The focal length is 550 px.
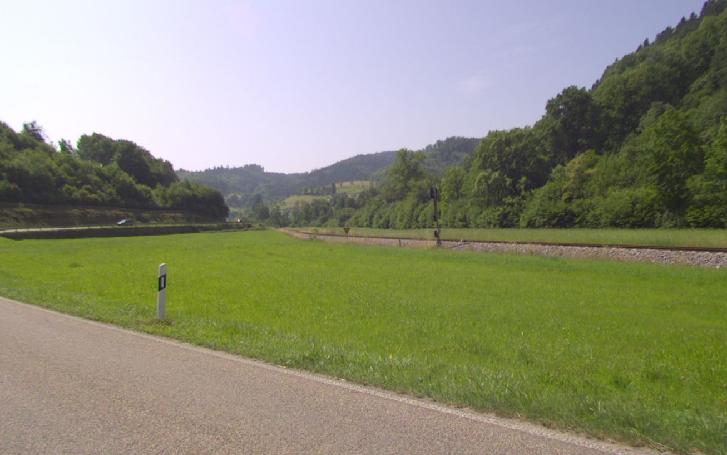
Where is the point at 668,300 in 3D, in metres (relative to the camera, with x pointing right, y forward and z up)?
(7.30, 13.08, -1.69)

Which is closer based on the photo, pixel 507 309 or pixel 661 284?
pixel 507 309

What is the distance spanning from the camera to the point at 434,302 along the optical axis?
44.7 feet

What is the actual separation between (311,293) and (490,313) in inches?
267

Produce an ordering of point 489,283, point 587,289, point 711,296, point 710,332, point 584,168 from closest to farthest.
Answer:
1. point 710,332
2. point 711,296
3. point 587,289
4. point 489,283
5. point 584,168

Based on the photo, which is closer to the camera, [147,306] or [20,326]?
[20,326]

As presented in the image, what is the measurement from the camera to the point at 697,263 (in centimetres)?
2357

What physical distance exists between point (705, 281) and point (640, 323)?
778 cm

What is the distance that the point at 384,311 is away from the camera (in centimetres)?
1279

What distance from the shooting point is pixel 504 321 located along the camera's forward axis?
11.0 metres

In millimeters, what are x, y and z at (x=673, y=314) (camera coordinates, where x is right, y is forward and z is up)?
(6408, 11289, -1748)

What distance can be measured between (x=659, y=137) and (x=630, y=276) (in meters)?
53.8

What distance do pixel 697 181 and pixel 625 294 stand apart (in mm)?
67825

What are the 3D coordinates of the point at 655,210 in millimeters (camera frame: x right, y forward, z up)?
(34911, 65446, 2028)

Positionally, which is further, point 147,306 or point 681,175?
point 681,175

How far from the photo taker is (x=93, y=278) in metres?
25.7

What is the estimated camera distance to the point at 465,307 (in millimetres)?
13108

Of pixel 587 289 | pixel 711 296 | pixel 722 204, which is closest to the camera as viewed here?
pixel 711 296

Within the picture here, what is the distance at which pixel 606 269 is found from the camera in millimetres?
21884

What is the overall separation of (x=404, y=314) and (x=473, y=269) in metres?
11.6

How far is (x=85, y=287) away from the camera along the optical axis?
2093 centimetres

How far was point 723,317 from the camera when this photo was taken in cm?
1072

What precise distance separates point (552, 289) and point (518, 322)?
554cm
